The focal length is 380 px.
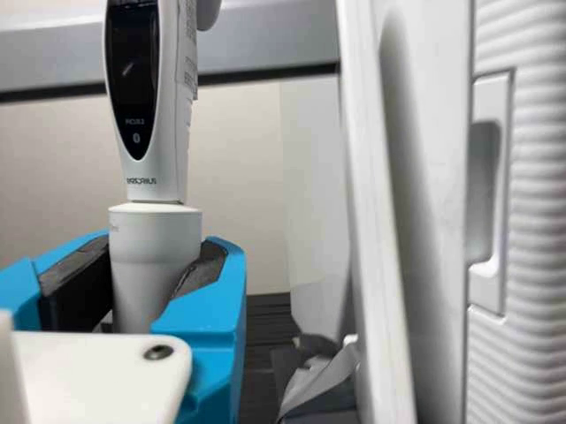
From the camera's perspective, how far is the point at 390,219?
20.0cm

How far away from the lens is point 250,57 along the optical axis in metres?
0.217

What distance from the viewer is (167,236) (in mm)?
108

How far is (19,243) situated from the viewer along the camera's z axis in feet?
3.094

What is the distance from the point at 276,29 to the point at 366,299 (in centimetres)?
15.5

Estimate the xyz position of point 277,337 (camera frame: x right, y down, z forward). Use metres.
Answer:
(-0.008, 0.189, 0.582)

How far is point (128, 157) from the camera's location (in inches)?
4.45

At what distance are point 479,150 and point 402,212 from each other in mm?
73

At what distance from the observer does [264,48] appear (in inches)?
8.54

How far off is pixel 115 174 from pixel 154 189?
86.4 centimetres

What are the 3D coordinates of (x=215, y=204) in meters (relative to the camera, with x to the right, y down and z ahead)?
(-0.162, -0.020, 0.925)

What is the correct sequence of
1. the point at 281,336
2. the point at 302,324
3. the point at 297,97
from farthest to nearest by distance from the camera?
the point at 281,336 > the point at 302,324 > the point at 297,97

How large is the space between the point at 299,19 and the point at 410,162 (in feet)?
0.343

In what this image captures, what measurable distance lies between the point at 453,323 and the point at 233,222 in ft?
2.455

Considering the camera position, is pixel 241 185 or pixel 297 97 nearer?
pixel 297 97

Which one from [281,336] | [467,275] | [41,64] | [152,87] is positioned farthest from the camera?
[281,336]

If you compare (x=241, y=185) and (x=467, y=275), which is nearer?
(x=467, y=275)

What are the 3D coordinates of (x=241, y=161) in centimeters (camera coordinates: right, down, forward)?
(-9.6, -12.2, 90.6)

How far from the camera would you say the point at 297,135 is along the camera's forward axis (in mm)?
436

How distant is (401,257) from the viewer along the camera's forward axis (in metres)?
0.255

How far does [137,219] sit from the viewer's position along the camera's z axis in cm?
10.6

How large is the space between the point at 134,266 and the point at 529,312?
0.163m

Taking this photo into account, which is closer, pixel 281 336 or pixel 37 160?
pixel 281 336
